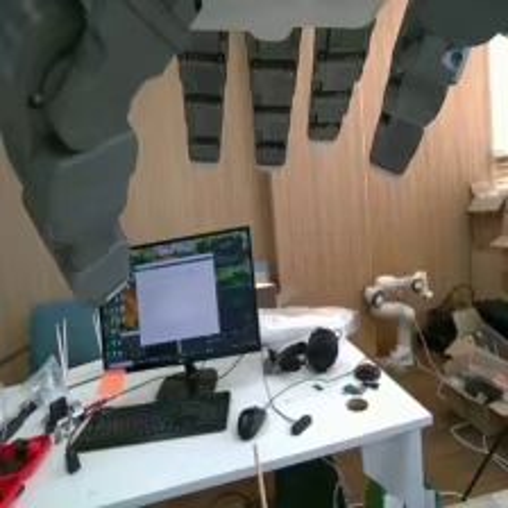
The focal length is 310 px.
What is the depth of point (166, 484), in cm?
70.2
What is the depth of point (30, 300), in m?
2.651
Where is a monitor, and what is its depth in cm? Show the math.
Pixel: (189, 300)
Edges: (101, 309), (254, 295)
Size in pixels = √((254 - 101)² + (309 - 295)²) = 154 px
Real size ≈ 53.6 cm
Distance from the camera = focal length · real size / size in pixels = 310 · 53.6 / 154 = 107.9 cm
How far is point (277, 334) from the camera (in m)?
1.134
